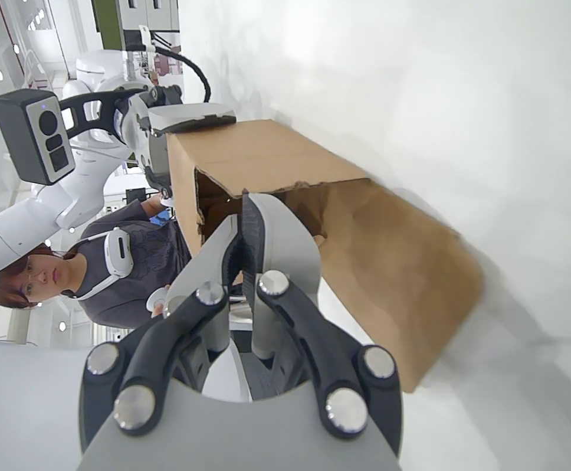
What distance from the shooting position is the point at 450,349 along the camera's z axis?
0.116 metres

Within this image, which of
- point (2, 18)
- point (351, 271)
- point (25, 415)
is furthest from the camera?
point (2, 18)

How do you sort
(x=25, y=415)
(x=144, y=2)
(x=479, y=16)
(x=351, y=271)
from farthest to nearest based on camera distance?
(x=144, y=2) → (x=25, y=415) → (x=351, y=271) → (x=479, y=16)

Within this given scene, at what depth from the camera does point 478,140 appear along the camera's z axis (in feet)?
0.286

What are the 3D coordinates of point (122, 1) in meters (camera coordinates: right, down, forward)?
(-0.796, -1.154, 1.165)

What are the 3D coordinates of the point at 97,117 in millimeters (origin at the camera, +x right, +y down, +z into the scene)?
(-185, -116, 245)

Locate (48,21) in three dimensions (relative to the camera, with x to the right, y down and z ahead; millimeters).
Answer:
(-4900, -4416, 4672)

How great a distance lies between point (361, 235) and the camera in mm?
149

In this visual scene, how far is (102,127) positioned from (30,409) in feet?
1.265

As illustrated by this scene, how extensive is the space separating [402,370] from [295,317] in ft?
0.318

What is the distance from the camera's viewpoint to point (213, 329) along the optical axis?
82mm

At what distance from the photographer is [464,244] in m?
0.101

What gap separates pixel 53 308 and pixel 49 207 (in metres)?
5.211

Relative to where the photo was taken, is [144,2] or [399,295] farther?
[144,2]

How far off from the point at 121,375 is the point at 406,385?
13.0cm

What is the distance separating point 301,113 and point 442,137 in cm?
10.4

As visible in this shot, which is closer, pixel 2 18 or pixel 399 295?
pixel 399 295

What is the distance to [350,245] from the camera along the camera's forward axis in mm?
160

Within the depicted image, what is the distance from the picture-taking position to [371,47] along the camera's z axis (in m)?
0.114

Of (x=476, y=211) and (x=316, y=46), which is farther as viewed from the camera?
(x=316, y=46)

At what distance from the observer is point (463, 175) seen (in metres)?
0.095

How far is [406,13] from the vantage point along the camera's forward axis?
0.314ft

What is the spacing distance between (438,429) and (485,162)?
0.384 ft
